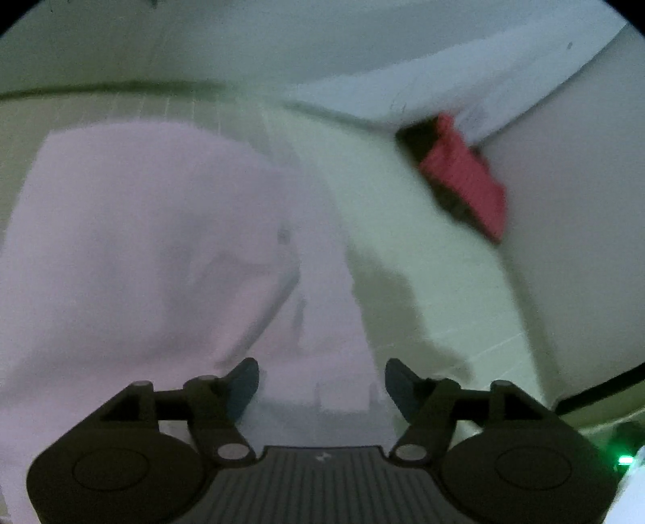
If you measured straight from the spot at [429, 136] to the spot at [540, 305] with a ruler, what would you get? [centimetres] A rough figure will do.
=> 48 centimetres
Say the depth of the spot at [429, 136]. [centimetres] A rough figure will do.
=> 56 centimetres
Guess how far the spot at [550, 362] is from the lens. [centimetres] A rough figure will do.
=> 55 centimetres
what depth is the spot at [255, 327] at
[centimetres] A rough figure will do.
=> 23 centimetres
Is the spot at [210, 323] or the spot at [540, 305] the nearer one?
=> the spot at [210, 323]
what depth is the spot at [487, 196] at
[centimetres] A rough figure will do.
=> 58 centimetres
